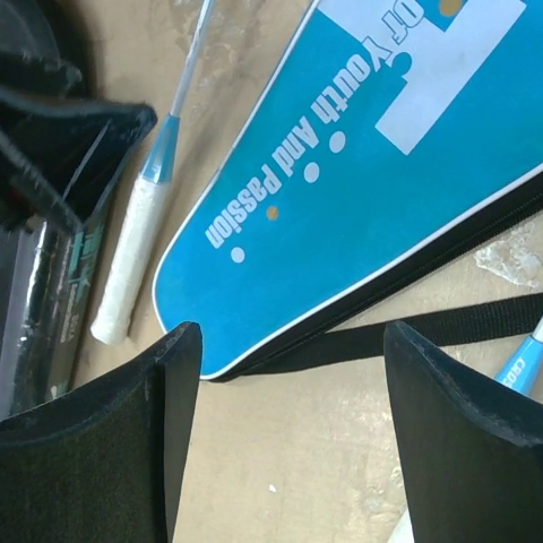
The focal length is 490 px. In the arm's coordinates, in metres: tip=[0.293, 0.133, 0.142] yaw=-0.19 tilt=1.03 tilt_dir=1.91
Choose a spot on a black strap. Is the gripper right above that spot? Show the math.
Black strap: at (506, 317)
Going straight down, the gripper lands at: (462, 295)
Error right in the image ≈ 0.022 m
Error up in the image ≈ -0.009 m
Image right, in the arm's axes = (cos(yaw), sin(yaw)) = (cos(-0.19), sin(-0.19)) = (0.982, -0.189)
Image up, in the arm's axes = (-sin(yaw), cos(yaw)) = (0.189, 0.982)
Move = error right × image right + error up × image up = 0.022 × (0.982, -0.189) + (-0.009) × (0.189, 0.982) = (0.020, -0.013) m
Target = tip + move = (0.293, 0.133) + (0.020, -0.013) = (0.313, 0.120) m
Length of the move = √(0.020² + (-0.013)²) = 0.024 m
Lined up (within 0.02 m)? 0.024 ≥ 0.02, so no
